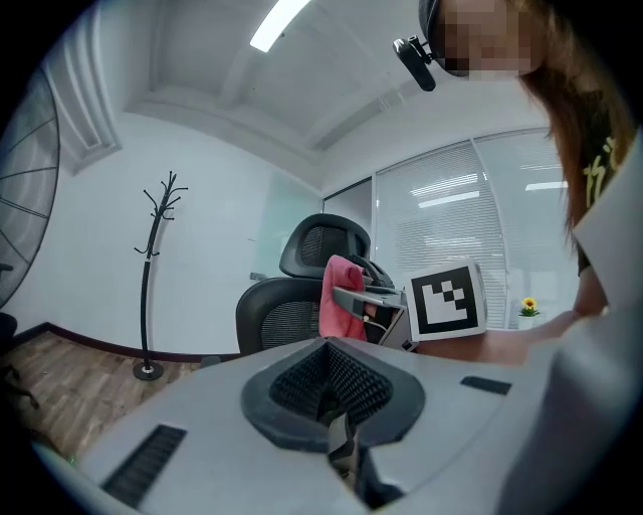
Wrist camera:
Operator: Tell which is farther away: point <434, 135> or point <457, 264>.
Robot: point <434, 135>
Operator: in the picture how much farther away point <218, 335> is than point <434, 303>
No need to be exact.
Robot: 118cm
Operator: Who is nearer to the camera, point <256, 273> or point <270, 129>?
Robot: point <256, 273>
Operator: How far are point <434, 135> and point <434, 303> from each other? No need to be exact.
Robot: 197cm
